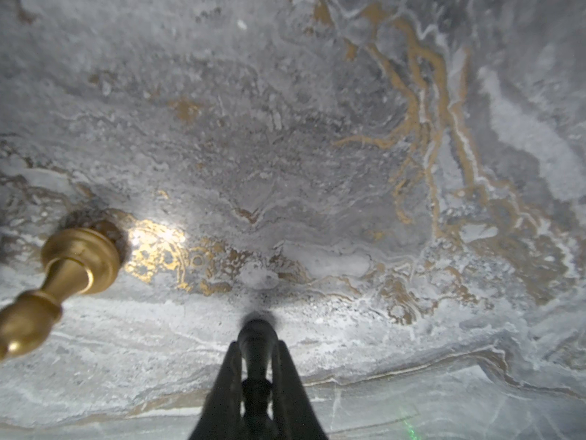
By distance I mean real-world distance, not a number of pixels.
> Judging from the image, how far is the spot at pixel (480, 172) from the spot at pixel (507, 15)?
46 mm
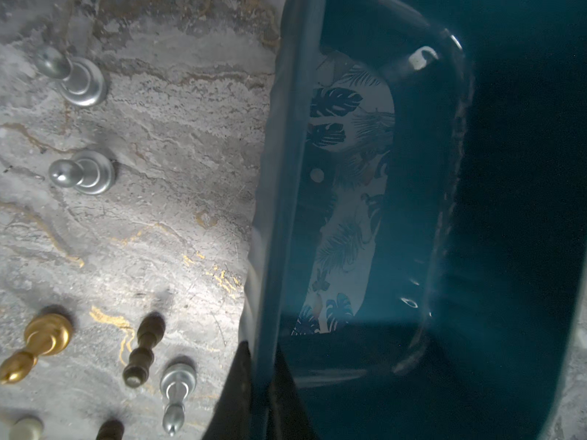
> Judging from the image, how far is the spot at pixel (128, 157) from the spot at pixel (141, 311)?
97 mm
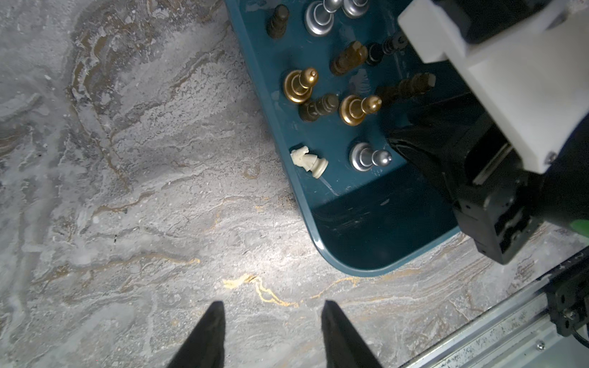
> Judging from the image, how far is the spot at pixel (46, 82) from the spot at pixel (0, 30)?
38 mm
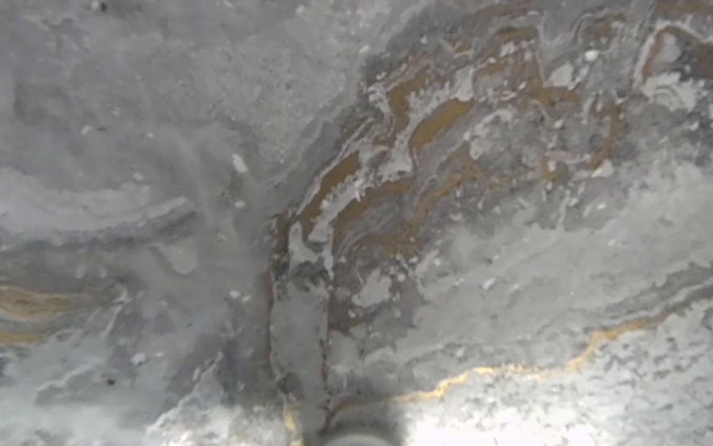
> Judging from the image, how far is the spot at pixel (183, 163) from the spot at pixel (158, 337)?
35 mm
